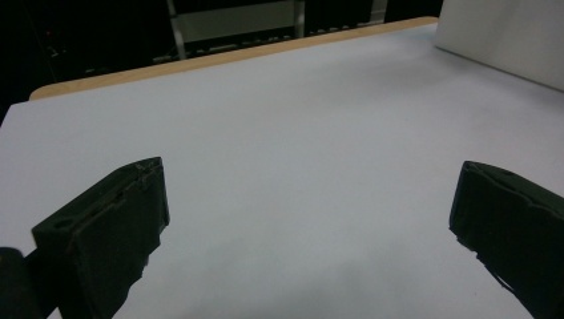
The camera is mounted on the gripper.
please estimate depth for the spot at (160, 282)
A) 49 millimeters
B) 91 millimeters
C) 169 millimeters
C)
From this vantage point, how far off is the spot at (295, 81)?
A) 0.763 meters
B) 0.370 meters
B)
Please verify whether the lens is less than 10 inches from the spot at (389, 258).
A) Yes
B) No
A)
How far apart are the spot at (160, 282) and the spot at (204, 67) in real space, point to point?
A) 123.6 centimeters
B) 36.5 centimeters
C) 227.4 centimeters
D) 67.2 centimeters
B)
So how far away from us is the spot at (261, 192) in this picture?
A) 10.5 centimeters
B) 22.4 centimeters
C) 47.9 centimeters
B)
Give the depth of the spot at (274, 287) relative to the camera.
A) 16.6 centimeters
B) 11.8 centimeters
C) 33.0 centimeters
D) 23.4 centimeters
A)
